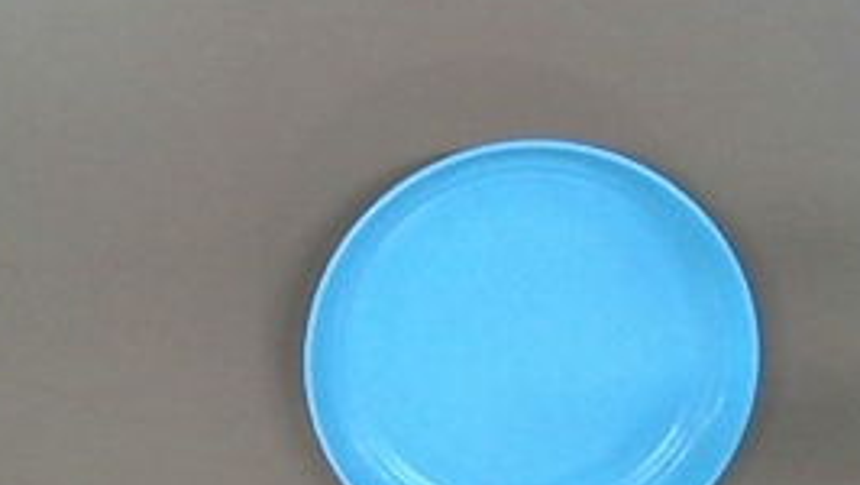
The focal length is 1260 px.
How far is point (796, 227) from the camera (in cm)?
55.5
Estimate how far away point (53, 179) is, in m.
0.553
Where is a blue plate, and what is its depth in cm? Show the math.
Position in the image: (531, 331)
Edges: (305, 358), (758, 358)
Span in the image = 758 - 305 = 453 px
Real span: about 19.9 cm
Distance = focal length * real span / span in the image = 1260 * 19.9 / 453 = 55.4 cm
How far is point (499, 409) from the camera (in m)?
0.568
